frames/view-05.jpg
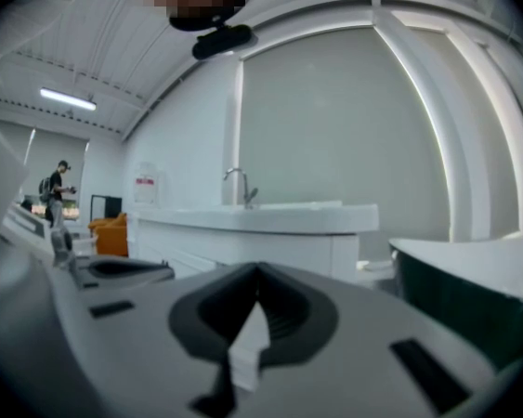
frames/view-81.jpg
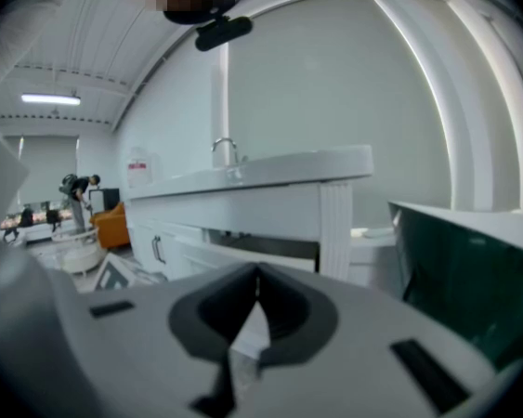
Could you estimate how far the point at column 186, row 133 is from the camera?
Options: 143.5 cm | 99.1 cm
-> 99.1 cm
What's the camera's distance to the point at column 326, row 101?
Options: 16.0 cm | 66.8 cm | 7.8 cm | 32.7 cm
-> 66.8 cm
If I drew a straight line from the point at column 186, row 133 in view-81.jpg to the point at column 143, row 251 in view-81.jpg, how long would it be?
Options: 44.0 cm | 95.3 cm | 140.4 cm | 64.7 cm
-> 95.3 cm
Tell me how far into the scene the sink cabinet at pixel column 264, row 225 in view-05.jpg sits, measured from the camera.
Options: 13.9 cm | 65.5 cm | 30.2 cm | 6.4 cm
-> 30.2 cm
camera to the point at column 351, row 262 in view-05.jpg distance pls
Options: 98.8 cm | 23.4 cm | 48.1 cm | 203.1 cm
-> 23.4 cm
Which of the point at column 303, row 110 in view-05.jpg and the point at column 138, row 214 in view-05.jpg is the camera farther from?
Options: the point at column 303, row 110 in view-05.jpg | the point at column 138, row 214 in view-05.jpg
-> the point at column 303, row 110 in view-05.jpg
